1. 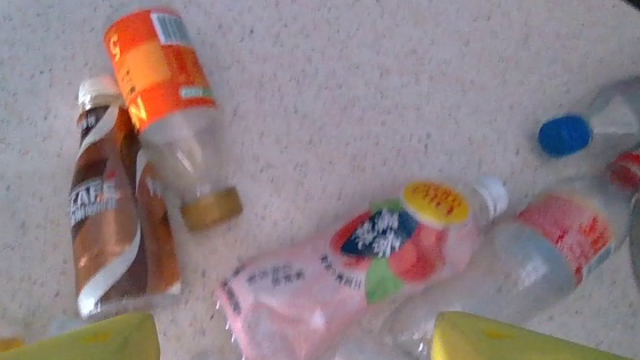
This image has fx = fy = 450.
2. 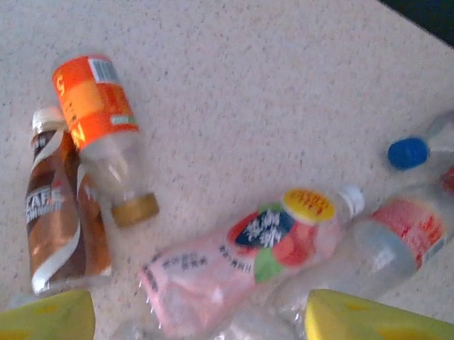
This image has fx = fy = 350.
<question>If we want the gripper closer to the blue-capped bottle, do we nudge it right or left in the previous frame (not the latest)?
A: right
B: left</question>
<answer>A: right</answer>
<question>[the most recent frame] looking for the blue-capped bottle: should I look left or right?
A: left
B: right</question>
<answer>B: right</answer>
